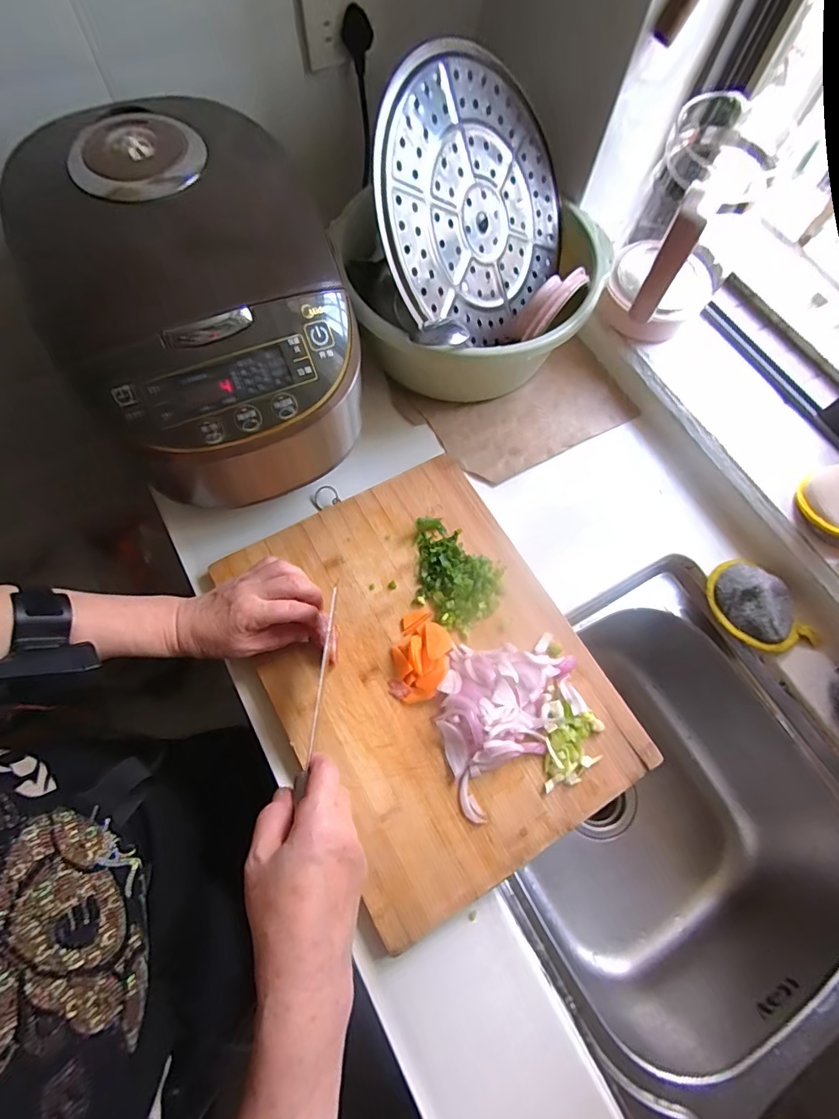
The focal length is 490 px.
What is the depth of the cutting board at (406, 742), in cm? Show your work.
Opposite edges: (347, 498), (529, 862)
True size ≈ 40.3 cm
Size in the image = sqrt((529 - 347)^2 + (862 - 498)^2) = 407 px
Distance = focal length * true size / size in the image = 490 * 40.3 / 407 = 48.5 cm
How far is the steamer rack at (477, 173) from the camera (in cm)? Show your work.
Opposite edges: (434, 41), (495, 345)
True size ≈ 32.6 cm
Size in the image = sqrt((495 - 434)^2 + (345 - 41)^2) = 310 px
Distance = focal length * true size / size in the image = 490 * 32.6 / 310 = 51.5 cm
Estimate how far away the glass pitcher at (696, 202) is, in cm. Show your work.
Opposite edges: (746, 98), (642, 341)
True size ≈ 28.5 cm
Size in the image = sqrt((746 - 642)^2 + (341 - 98)^2) = 264 px
Distance = focal length * true size / size in the image = 490 * 28.5 / 264 = 52.9 cm
